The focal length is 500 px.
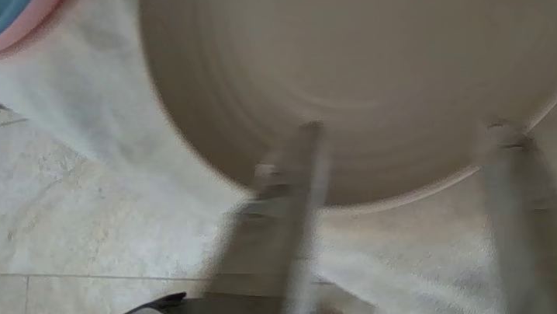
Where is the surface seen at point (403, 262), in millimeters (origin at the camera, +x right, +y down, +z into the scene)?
(45, 37, 173)

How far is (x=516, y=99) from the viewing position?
0.492ft

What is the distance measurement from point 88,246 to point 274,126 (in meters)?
0.962

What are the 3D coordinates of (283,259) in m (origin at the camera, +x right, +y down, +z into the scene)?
(0.001, 0.018, 0.088)

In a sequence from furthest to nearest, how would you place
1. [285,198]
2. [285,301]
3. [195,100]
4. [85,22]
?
[85,22]
[195,100]
[285,198]
[285,301]

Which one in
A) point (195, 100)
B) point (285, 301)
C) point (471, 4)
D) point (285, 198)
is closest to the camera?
point (285, 301)

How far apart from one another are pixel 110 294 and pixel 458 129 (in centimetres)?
97.3

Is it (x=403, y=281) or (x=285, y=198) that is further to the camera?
(x=403, y=281)

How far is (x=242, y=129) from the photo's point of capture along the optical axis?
8.39 inches

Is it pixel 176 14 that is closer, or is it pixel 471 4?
pixel 471 4

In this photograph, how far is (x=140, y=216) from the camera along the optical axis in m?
0.995

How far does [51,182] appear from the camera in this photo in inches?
45.94

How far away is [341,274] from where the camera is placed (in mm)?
195

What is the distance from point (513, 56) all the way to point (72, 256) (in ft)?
3.579

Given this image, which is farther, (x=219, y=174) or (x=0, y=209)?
(x=0, y=209)

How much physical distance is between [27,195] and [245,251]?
1.246 meters

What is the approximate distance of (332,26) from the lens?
195 millimetres

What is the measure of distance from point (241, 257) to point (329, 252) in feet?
0.357

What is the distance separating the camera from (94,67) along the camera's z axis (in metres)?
0.278

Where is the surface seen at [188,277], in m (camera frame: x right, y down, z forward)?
(-0.152, 0.212, 0.913)

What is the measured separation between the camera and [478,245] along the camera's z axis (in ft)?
0.513

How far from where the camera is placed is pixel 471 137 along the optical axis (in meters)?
0.158

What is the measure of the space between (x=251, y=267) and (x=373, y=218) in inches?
3.89
